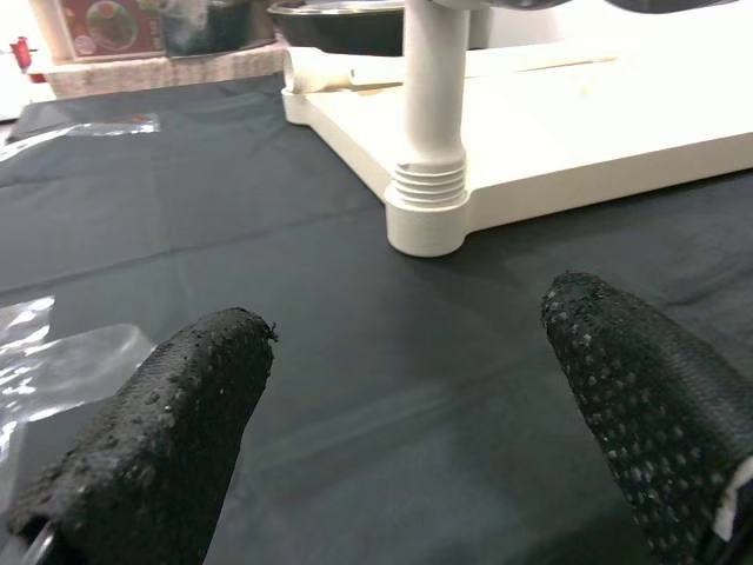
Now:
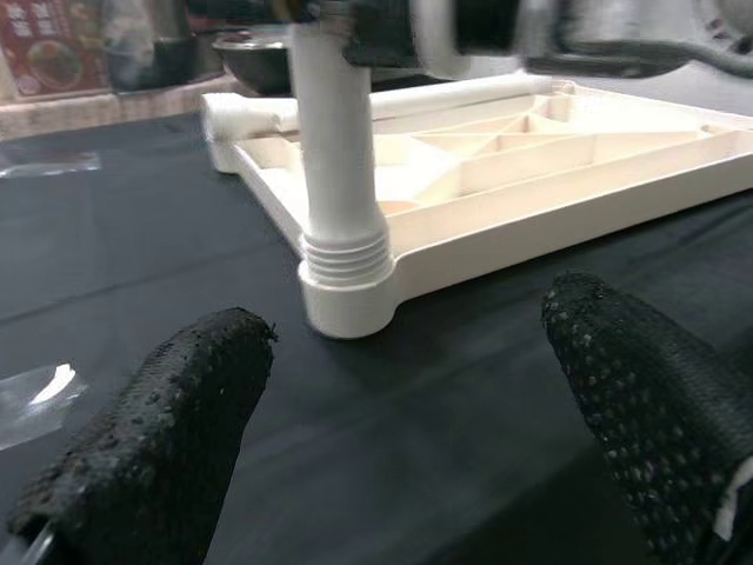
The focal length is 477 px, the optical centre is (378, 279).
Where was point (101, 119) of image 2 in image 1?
[154, 82]
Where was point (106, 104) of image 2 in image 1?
[159, 67]
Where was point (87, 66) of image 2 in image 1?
[142, 28]
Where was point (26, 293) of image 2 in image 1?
[92, 250]
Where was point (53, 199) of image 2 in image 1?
[114, 158]
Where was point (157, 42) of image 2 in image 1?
[210, 6]
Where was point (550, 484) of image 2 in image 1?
hidden
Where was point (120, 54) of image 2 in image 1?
[175, 17]
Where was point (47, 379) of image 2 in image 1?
[117, 338]
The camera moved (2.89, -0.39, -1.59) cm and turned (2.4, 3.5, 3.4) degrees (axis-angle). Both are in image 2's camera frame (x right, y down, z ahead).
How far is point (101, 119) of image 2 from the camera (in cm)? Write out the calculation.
In image 1: (154, 82)
Lens distortion: small
With the camera's turn undone = (154, 82) rotated by (-2.4, -3.5, -3.4) degrees = (110, 114)
Parallax in x = 110 − 101 = 9 px, too small to triangulate
Estimated depth ≈ 102.1 cm
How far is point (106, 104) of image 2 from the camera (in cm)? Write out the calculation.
In image 1: (159, 67)
Lens distortion: small
With the camera's turn undone = (159, 67) rotated by (-2.4, -3.5, -3.4) degrees = (115, 99)
Parallax in x = 115 − 106 = 9 px, too small to triangulate
Estimated depth ≈ 101.6 cm
